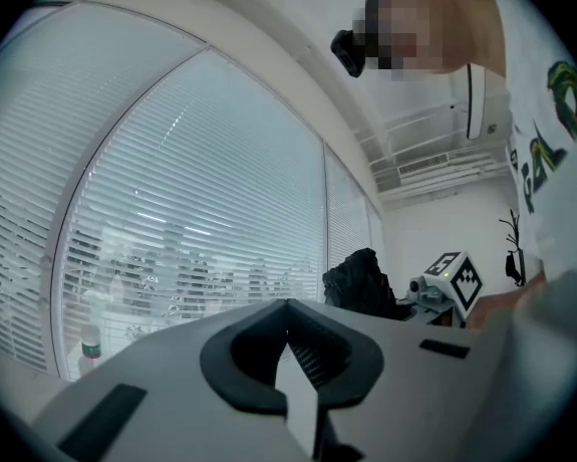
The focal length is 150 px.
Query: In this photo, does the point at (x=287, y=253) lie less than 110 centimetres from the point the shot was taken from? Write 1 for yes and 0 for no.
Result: 1
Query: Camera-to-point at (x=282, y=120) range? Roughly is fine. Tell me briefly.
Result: 85 centimetres, roughly.
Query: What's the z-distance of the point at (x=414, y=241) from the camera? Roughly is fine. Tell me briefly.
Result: It's about 258 centimetres away.
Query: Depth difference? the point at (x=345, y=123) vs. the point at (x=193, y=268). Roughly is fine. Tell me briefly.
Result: My estimate is 176 centimetres.
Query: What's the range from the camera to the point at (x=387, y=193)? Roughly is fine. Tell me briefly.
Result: It's about 280 centimetres away.
